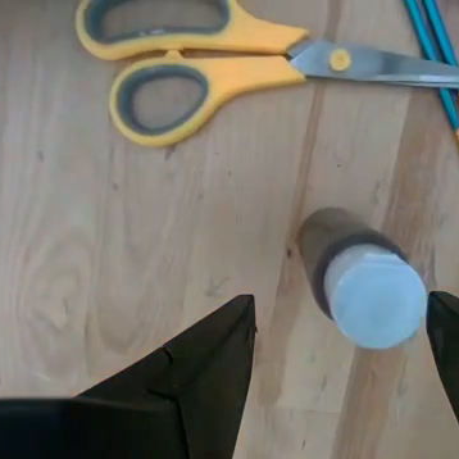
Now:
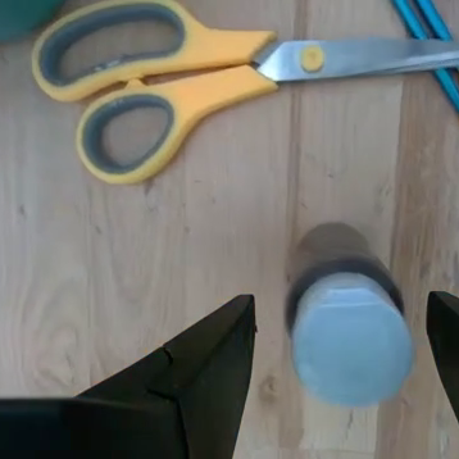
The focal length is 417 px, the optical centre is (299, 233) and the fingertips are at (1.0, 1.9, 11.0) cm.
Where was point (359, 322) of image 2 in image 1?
[388, 282]
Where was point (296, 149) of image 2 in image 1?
[312, 138]
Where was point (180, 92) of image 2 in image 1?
[216, 70]
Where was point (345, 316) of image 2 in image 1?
[378, 274]
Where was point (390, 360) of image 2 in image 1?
[409, 315]
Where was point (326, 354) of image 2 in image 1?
[359, 302]
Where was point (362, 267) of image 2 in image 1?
[382, 241]
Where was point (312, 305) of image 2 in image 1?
[352, 263]
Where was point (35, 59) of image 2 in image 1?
[80, 13]
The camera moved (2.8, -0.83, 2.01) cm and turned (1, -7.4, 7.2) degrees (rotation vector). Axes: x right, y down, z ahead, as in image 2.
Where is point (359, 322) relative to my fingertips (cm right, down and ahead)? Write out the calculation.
In image 1: (388, 282)
Lens distortion: small
Without the rotation = (388, 282) rotated by (-1, 7.4, -7.2) degrees = (453, 276)
Disparity in x = 453 - 359 = 94 px
Pixels from centre = 453 - 299 = 154 px
Depth = (focal length * move right - pixels from centre * move ahead) / disparity = (417 * 2.8 - 154 * 2.01) / 94 = (1167.6 - 309.54) / 94 = 858.06 / 94 = 9.1 cm
Right of the camera = (x - centre x) * depth / focal length = (359 - 299) * 9.1 / 417 = 1.3 cm
Down from the camera = (y - centre y) * depth / focal length = (322 - 233) * 9.1 / 417 = 1.9 cm
From the fingertips = (right, down, depth) - fingertips = (1.3, 1.9, 9.1) - (1.0, 1.9, 11.0) = (0.3, 0.0, -1.9) cm
Between the fingers? yes
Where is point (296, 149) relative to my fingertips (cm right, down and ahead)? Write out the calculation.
In image 1: (312, 138)
Lens distortion: small
Without the rotation = (312, 138) rotated by (-1, 7.4, -7.2) degrees = (354, 140)
Disparity in x = 354 - 296 = 58 px
Pixels from centre = 354 - 299 = 55 px
Depth = (focal length * move right - pixels from centre * move ahead) / disparity = (417 * 2.8 - 55 * 2.01) / 58 = (1167.6 - 110.55) / 58 = 1057.05 / 58 = 18.2 cm
Right of the camera = (x - centre x) * depth / focal length = (296 - 299) * 18.2 / 417 = -0.1 cm
Down from the camera = (y - centre y) * depth / focal length = (149 - 233) * 18.2 / 417 = -3.7 cm
From the fingertips = (right, down, depth) - fingertips = (-0.1, -3.7, 18.2) - (1.0, 1.9, 11.0) = (-1.1, -5.6, 7.2) cm
Between the fingers? no
